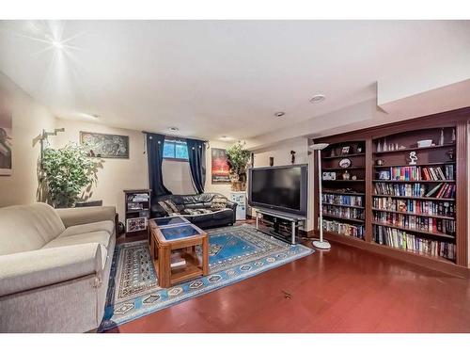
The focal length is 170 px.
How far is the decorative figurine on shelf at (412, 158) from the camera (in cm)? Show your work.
Edges: (413, 151), (413, 164)
Physical span ≈ 19.4 cm
Span in the image = 164 − 151 = 13 px
Depth = focal length × physical span ÷ span in the image = 170 × 19.4 ÷ 13 = 253.7 cm
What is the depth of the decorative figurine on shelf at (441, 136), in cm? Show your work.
Edges: (442, 128), (441, 145)
Physical span ≈ 21.8 cm
Span in the image = √((442 − 441)² + (145 − 128)²) = 17 px
Depth = focal length × physical span ÷ span in the image = 170 × 21.8 ÷ 17 = 218.0 cm
